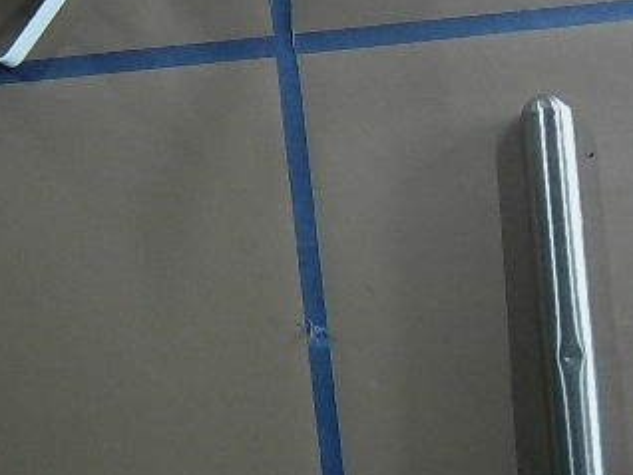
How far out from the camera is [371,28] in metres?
0.430

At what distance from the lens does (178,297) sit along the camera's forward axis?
0.432 m

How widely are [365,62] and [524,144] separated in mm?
83

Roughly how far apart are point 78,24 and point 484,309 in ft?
0.745

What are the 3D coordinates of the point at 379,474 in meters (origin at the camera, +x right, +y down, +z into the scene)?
(0.029, 0.107, 0.423)

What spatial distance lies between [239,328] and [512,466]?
13.9cm

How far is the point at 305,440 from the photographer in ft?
1.397

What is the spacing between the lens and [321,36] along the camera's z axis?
0.431 m

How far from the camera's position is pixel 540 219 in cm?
41.0

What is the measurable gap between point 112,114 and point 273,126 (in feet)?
0.239

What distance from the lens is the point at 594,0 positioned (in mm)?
423

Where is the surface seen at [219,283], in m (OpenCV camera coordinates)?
(-0.043, 0.021, 0.431)

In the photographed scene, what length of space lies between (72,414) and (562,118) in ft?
0.840

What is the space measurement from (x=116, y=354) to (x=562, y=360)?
199 millimetres

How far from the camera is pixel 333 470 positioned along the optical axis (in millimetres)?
424

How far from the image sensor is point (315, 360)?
1.400 ft

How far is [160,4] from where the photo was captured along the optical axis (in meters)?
0.436

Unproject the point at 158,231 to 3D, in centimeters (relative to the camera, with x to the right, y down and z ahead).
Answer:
(-7.1, -0.3, 43.3)
